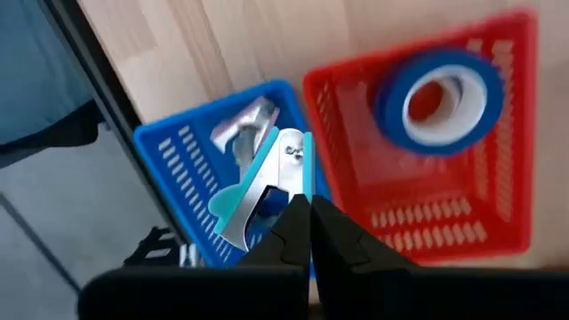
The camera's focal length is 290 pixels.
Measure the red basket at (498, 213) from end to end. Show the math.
Actual size ≈ 12.2 cm
Opposite edges: (329, 180), (534, 127)
Size in pixels = √((534 - 329)² + (180 - 127)²) = 212 px
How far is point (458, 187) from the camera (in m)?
0.237
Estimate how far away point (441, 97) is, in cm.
20.0
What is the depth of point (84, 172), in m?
1.400
